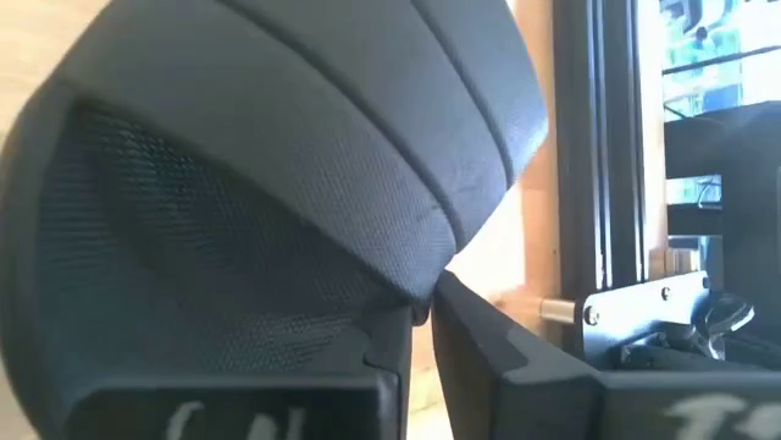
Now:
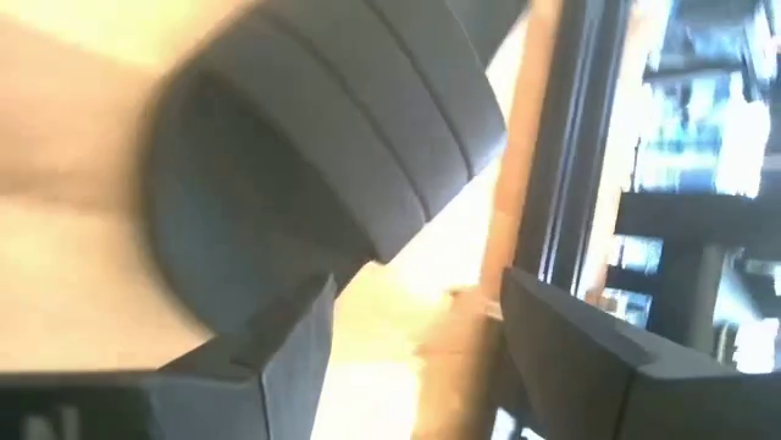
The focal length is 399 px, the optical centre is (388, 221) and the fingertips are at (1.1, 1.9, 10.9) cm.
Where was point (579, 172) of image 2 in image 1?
[614, 118]
